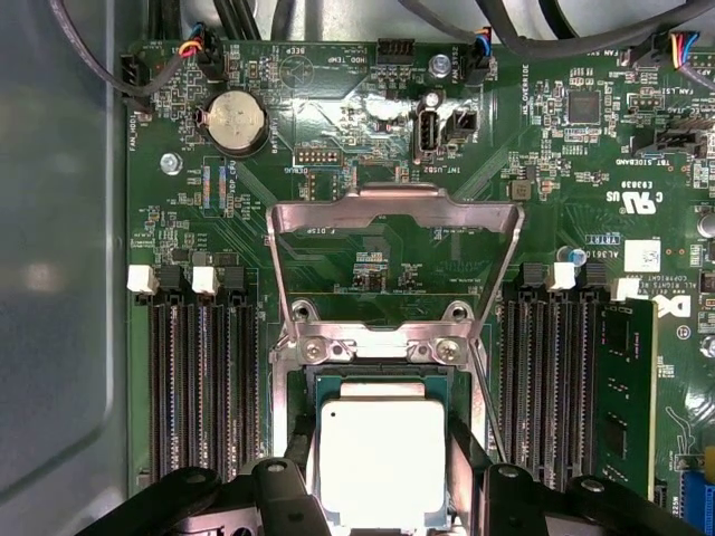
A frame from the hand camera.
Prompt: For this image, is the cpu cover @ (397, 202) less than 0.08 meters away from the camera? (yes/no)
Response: no

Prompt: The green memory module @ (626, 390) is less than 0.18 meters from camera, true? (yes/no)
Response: yes

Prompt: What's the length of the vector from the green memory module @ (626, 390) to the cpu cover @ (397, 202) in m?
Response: about 0.095 meters

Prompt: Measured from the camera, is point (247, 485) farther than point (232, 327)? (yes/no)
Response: no

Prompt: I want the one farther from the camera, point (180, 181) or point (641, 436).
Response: point (180, 181)

